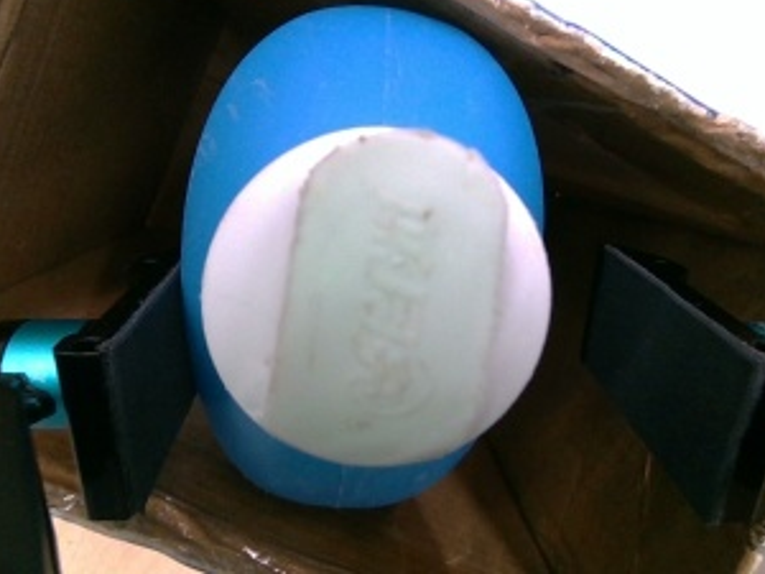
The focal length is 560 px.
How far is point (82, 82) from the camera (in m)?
0.13
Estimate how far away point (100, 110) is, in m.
0.15
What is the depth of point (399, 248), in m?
0.06
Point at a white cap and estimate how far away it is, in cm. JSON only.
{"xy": [378, 294], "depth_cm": 6.4}
